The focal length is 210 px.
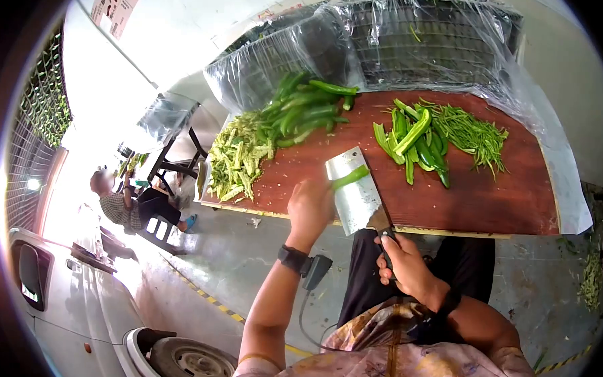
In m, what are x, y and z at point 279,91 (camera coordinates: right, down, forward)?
(-0.069, -0.291, 0.572)

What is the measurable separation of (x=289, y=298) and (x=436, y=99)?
578 millimetres

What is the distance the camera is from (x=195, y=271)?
145.6 centimetres

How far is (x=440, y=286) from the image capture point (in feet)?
0.750

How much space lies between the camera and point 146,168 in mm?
1269

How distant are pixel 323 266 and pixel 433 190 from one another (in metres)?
0.256

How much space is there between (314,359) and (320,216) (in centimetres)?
24.5

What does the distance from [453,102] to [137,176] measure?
1995 millimetres

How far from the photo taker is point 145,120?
1080 millimetres

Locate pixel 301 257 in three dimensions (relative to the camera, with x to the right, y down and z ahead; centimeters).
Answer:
(-0.2, 12.4, 35.6)

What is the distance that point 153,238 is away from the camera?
1.713m

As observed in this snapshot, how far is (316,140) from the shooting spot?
52.3 centimetres

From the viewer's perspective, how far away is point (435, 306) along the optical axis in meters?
0.226

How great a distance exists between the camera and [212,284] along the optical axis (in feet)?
4.395

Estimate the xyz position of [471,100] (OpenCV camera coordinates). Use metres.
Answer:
(0.441, -0.245, 0.373)

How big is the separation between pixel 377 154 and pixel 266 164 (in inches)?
11.76

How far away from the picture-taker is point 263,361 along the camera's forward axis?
0.696ft
